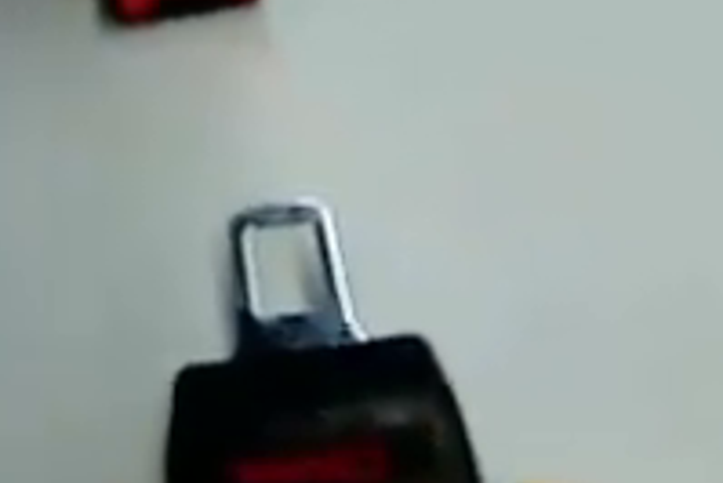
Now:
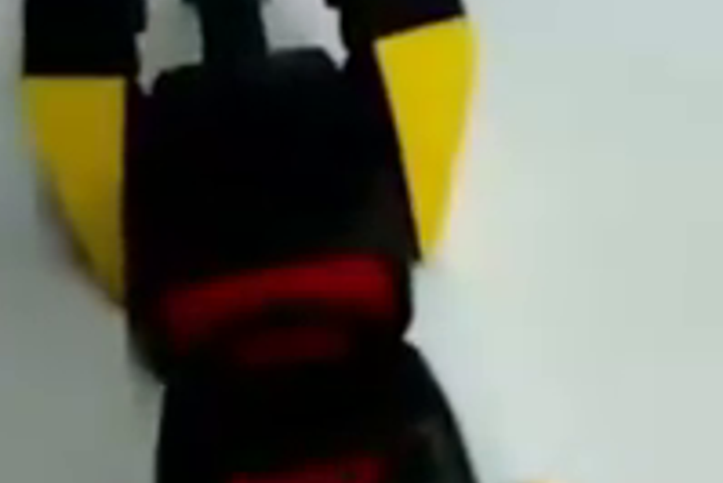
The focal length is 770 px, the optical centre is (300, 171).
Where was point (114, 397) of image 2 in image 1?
[86, 31]
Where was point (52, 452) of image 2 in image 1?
[48, 57]
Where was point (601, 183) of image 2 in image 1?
out of view
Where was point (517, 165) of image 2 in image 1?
out of view
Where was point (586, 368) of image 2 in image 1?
out of view
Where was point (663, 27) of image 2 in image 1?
out of view
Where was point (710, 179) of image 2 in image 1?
out of view
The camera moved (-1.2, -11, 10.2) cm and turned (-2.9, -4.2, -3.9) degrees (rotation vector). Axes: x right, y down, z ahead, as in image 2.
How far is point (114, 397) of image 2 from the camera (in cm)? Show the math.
Match in image 1: (86, 31)
Lens distortion: too large to triangulate
Depth by eye ≈ 14.9 cm
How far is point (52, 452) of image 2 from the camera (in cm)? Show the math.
Match in image 1: (48, 57)
Lens distortion: too large to triangulate
Depth by eye ≈ 14.1 cm
